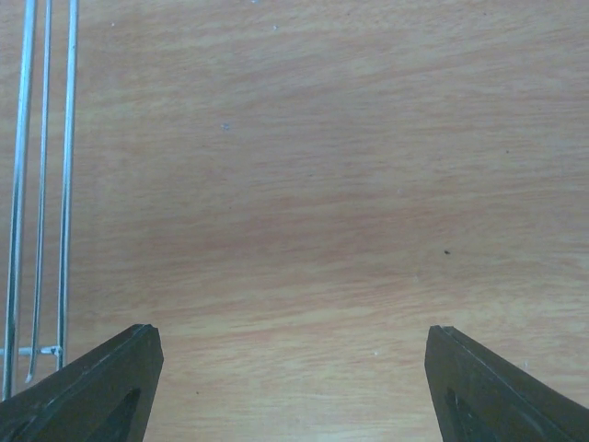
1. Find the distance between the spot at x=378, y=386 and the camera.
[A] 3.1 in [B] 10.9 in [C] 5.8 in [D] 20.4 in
[C]
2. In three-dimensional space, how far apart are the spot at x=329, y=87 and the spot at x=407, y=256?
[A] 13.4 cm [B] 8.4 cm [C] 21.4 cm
[B]
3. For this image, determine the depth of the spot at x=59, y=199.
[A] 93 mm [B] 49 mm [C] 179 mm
[C]
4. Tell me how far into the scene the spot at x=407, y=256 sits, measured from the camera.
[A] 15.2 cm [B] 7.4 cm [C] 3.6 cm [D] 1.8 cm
[A]
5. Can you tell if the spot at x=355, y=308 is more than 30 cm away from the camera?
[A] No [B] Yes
[A]
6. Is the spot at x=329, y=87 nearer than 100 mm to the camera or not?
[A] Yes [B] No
[B]
